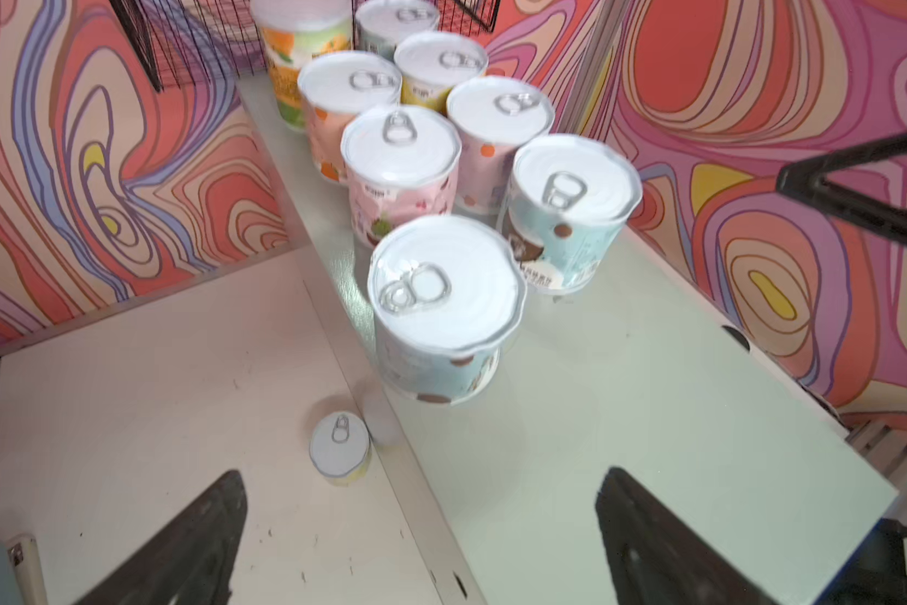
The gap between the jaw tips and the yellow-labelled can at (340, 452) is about 15.8 inches.
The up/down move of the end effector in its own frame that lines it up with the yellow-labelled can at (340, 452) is 11.5 inches down.
